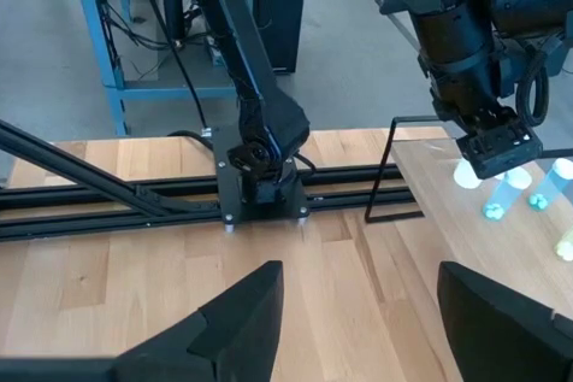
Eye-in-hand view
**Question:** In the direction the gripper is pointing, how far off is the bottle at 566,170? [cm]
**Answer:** 31.7

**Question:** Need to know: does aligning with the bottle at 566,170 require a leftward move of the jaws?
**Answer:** no

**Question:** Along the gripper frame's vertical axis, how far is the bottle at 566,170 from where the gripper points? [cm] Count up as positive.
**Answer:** -4.9

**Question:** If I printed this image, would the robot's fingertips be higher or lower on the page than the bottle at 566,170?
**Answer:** lower

